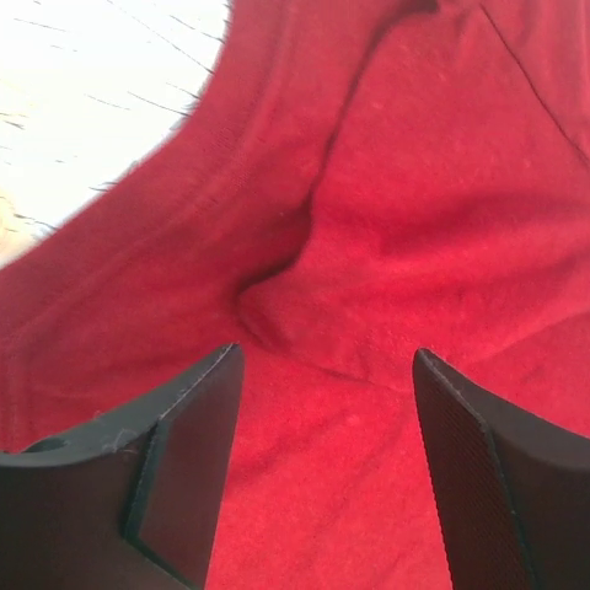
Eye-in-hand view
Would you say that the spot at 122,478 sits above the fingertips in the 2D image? No
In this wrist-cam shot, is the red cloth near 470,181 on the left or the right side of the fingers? right
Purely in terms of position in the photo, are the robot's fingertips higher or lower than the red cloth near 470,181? Lower
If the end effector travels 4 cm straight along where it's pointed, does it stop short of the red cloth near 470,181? Yes
